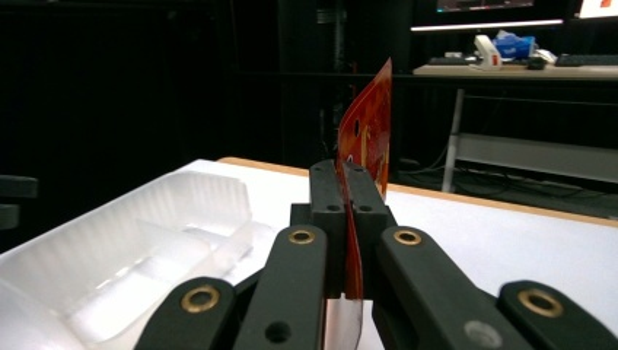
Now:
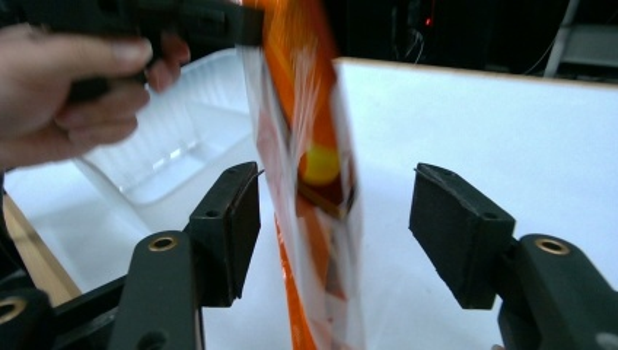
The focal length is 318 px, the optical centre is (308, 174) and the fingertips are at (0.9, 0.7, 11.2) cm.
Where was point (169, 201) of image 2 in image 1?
[128, 337]
